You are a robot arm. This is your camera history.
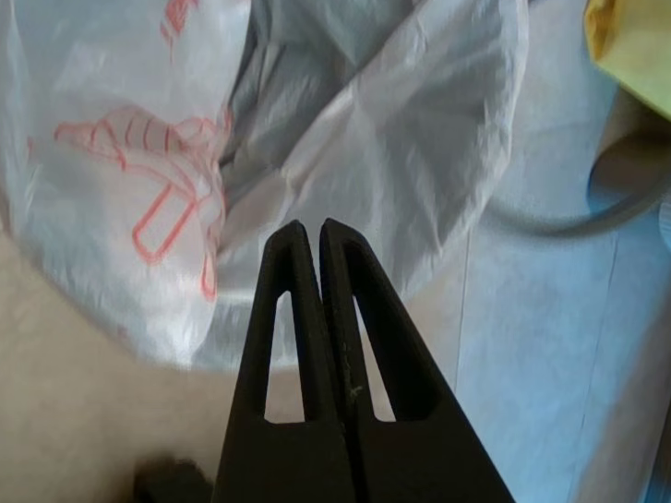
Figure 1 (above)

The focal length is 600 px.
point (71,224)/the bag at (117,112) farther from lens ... The bag at (117,112).
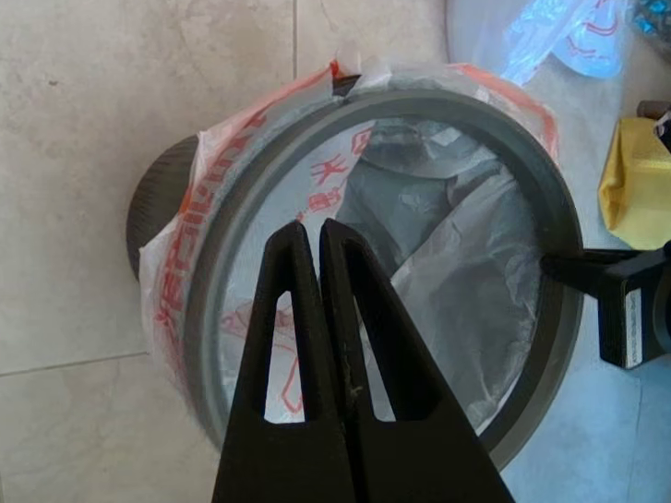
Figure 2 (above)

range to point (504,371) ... 391 mm.
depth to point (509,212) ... 381 mm.
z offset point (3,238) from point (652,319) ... 188 mm.
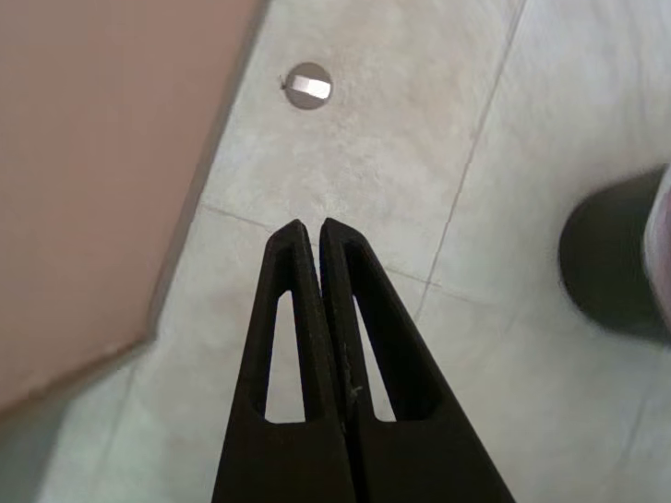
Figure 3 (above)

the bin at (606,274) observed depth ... 670 mm.
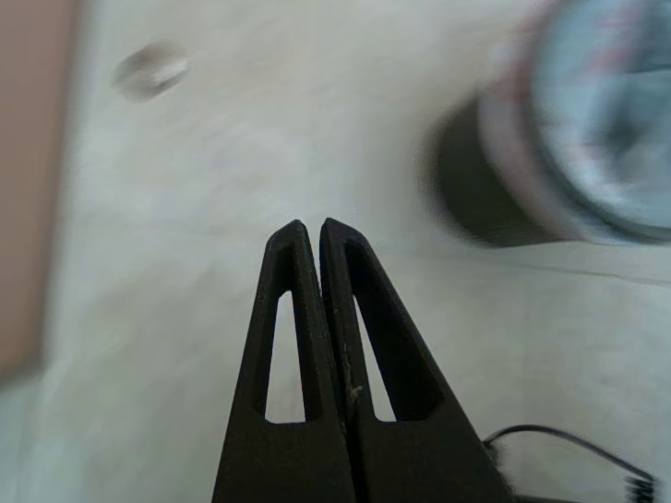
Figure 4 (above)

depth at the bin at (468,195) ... 709 mm.
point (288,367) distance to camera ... 739 mm.
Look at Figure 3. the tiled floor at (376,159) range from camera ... 762 mm.
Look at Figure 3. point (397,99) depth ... 771 mm.
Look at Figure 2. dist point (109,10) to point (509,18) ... 379 mm.
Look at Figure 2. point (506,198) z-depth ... 377 mm.
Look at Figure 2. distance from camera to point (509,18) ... 610 mm.
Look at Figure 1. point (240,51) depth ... 301 mm.
